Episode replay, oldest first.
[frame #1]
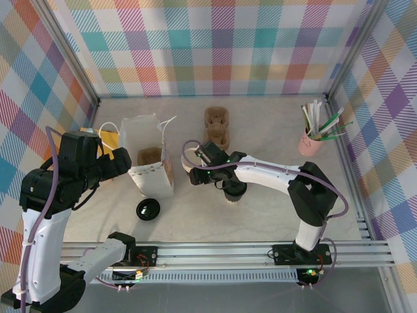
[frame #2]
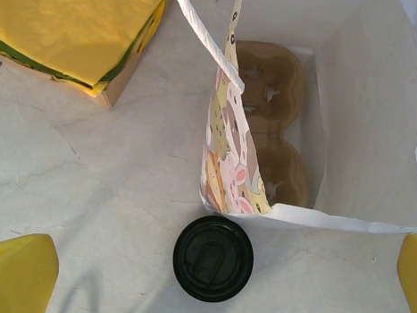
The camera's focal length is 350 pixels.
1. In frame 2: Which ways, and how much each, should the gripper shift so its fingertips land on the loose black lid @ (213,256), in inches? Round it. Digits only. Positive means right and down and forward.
-1, 9, 9
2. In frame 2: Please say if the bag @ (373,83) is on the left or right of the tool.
right
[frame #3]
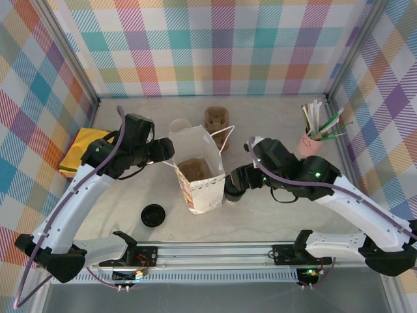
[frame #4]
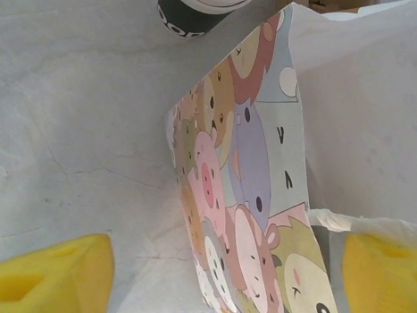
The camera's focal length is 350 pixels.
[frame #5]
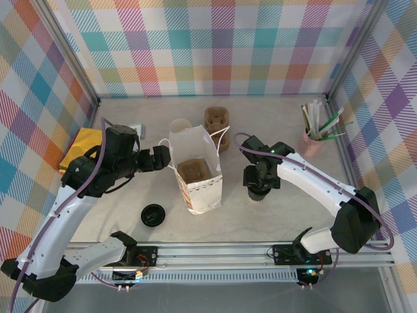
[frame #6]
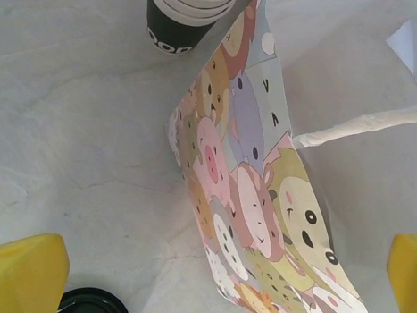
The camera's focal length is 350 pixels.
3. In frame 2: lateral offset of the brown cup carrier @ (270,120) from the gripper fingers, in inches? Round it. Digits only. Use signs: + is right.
2
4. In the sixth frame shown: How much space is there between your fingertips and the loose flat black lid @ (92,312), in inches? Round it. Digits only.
11
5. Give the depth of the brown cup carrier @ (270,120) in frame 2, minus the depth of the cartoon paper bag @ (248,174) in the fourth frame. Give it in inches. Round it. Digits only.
11
